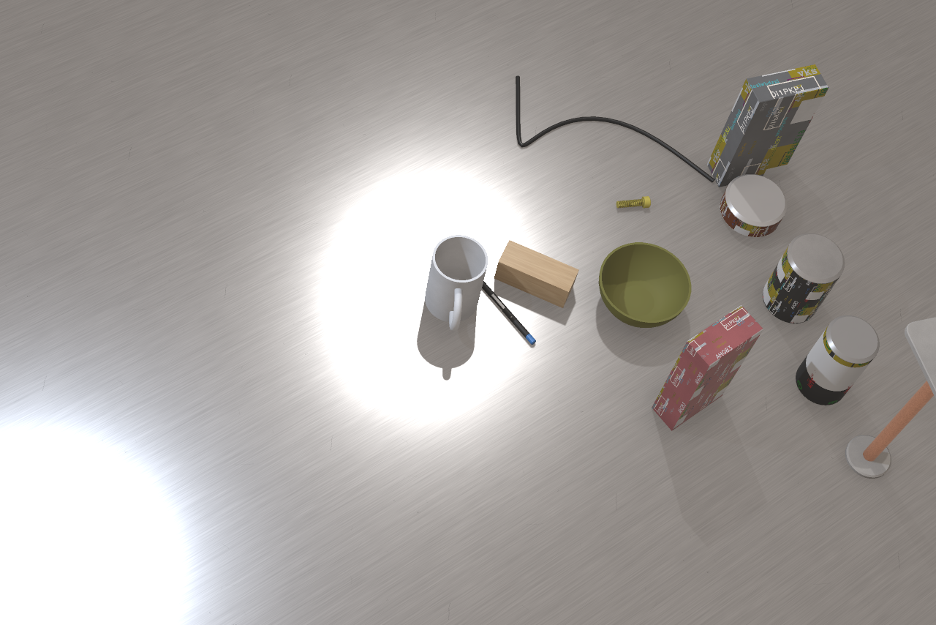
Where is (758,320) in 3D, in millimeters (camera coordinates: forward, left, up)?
(1800, -378, -10)

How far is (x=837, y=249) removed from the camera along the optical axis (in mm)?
1735

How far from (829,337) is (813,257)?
0.394 feet

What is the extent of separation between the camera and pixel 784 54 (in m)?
2.04

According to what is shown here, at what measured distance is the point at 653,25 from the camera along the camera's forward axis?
203.5cm

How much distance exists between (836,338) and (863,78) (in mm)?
551

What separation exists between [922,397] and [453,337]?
562mm

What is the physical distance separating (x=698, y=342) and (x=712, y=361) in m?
0.03

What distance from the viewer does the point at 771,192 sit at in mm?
1863

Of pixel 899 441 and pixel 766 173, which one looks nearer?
pixel 899 441

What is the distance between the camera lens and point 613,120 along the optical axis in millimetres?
1928

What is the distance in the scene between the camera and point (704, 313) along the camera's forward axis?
5.887 feet

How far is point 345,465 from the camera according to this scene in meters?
1.63

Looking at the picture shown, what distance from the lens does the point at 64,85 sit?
1851 millimetres

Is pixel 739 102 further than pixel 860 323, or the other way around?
pixel 739 102

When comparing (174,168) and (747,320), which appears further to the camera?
(174,168)

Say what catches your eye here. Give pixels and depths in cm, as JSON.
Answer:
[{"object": "pen", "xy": [508, 313], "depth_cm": 175.0}, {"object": "box", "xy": [767, 124], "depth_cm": 179.3}]

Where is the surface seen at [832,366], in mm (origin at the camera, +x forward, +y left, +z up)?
(1666, -439, -65)
